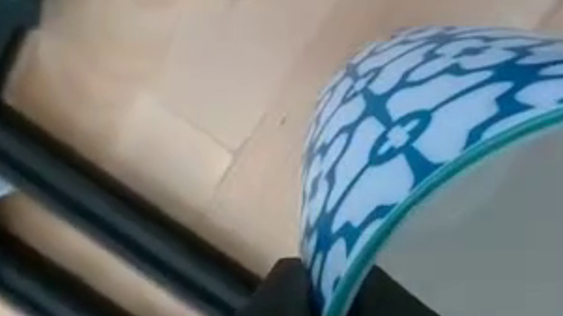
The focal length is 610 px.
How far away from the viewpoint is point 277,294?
87mm

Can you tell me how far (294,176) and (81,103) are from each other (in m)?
0.092

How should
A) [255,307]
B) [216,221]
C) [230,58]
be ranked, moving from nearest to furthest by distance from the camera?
1. [255,307]
2. [230,58]
3. [216,221]

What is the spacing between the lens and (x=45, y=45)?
0.787ft

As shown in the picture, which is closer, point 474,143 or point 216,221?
point 474,143

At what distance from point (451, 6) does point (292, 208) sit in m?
0.096

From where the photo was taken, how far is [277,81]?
22.9 centimetres

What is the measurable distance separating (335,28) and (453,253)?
0.109 metres

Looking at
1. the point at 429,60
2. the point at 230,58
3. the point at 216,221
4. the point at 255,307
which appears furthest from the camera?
the point at 216,221

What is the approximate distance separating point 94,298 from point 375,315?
8.57 inches

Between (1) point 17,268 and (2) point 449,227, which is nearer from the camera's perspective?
(2) point 449,227

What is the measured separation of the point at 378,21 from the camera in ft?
0.709

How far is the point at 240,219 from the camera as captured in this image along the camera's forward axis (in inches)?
9.79

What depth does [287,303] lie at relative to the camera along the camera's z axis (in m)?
0.084

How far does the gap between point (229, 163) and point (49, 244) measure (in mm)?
95

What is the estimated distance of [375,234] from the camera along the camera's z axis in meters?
0.083

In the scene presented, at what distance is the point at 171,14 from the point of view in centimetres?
22.8

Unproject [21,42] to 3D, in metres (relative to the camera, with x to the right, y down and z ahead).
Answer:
(-0.104, -0.047, 0.240)

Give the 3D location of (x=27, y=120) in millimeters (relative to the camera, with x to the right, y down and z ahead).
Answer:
(-107, -16, 250)

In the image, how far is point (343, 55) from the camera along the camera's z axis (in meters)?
0.222

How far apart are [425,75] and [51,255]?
0.215 m

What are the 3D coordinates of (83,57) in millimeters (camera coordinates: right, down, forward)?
(-79, -40, 239)

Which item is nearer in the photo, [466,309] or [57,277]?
[466,309]
